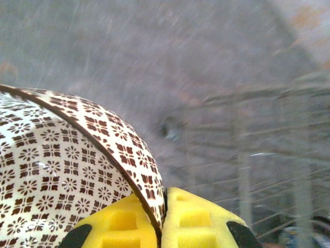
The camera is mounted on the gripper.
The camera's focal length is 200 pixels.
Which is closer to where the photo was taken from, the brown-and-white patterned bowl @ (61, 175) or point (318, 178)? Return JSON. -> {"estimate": "brown-and-white patterned bowl @ (61, 175)"}
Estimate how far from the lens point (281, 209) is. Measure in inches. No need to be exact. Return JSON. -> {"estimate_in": 17}
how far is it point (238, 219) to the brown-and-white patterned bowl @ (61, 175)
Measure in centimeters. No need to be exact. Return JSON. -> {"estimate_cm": 11}
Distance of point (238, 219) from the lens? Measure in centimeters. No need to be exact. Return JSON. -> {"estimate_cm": 6}
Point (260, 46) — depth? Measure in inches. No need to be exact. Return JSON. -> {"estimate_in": 16}
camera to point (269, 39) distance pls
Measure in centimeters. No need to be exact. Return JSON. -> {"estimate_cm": 43}
